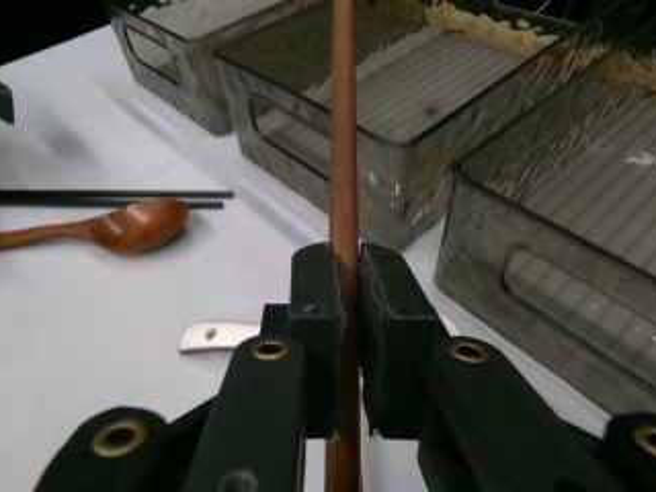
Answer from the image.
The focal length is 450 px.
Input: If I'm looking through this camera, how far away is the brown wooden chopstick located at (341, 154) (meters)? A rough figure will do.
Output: 0.12 m
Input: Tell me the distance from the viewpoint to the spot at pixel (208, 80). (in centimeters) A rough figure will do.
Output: 31 cm
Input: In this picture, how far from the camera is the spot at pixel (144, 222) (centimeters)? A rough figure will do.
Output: 26 cm
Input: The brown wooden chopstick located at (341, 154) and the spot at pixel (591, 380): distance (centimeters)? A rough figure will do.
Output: 15 cm
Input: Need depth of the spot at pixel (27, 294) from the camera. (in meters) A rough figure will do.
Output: 0.25 m
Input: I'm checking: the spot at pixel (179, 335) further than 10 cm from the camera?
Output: yes
